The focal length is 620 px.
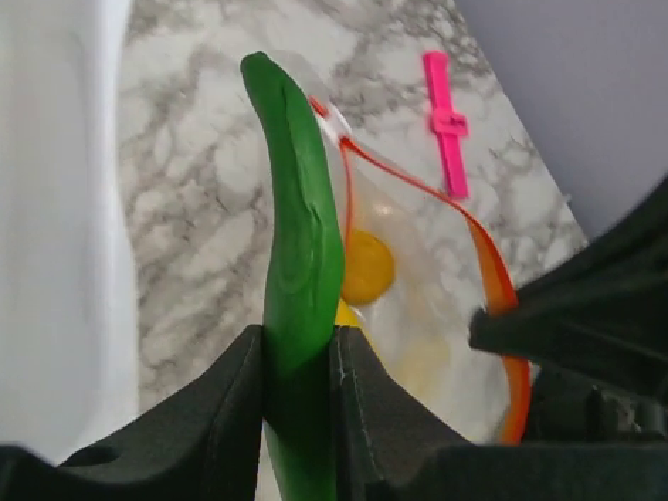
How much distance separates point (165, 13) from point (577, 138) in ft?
1.71

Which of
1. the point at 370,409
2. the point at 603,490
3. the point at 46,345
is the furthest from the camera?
the point at 46,345

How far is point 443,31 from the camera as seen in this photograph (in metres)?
0.69

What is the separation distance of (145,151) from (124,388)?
23.2cm

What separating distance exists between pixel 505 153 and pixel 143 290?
18.23 inches

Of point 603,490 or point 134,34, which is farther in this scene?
point 134,34

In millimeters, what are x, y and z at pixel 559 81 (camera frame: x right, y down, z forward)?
(268, -200, 734)

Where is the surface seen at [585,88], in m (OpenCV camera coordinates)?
(0.293, -0.189, 0.721)

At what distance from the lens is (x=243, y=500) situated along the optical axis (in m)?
0.09

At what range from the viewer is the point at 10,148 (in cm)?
36.5

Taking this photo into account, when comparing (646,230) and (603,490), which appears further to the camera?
(646,230)

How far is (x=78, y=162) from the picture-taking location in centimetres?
26.2

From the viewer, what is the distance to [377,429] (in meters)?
0.08

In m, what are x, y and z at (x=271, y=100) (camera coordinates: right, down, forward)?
(-0.014, -0.033, 0.136)

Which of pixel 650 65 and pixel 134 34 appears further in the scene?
pixel 650 65

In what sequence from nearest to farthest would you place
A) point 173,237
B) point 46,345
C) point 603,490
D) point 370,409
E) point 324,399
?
point 603,490
point 370,409
point 324,399
point 46,345
point 173,237

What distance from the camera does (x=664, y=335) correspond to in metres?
0.24

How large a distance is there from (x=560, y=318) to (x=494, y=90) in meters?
0.53

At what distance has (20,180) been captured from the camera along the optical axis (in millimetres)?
352

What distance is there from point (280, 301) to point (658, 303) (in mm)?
172

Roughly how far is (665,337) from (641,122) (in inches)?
21.41

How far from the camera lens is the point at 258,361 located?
12.1 cm

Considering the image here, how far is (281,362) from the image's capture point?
0.426 ft
